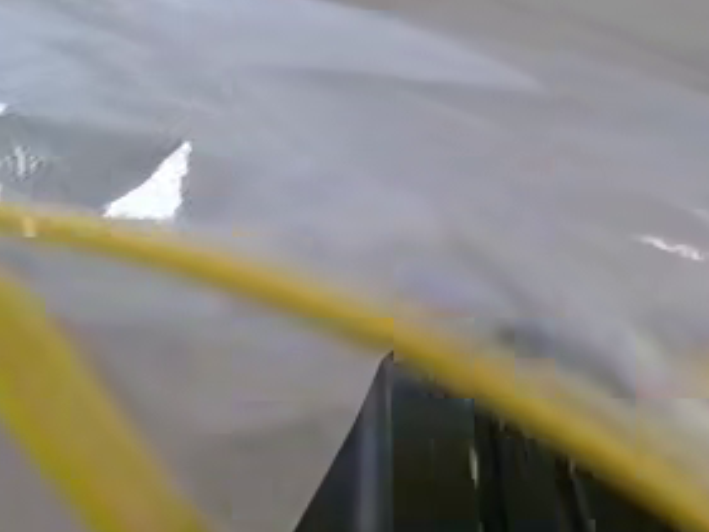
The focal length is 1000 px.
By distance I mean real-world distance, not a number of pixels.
The vector from the spot at (654, 1) to the spot at (672, 39) has a length of 19 mm.
In this image, the depth of the spot at (672, 39) is roughly 255 mm.
Between the spot at (654, 1) and the spot at (538, 460), the one closer to the camera is the spot at (538, 460).
